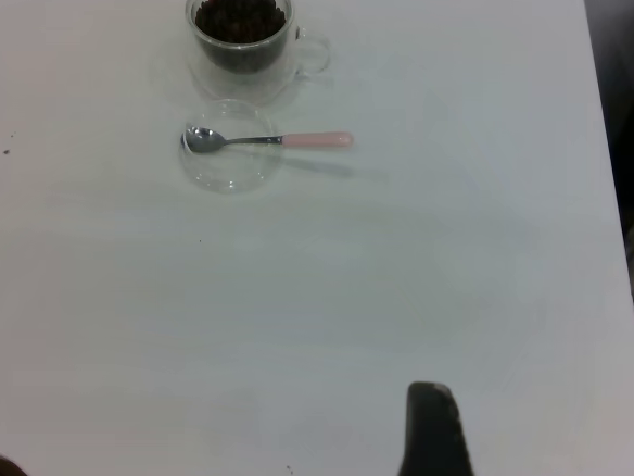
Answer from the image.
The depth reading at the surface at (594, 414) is eighteen inches.
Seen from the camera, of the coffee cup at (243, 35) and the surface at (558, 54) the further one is the surface at (558, 54).
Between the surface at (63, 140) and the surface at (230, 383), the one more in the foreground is the surface at (230, 383).
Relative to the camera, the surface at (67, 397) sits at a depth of eighteen inches.
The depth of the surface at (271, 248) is twenty-one inches.
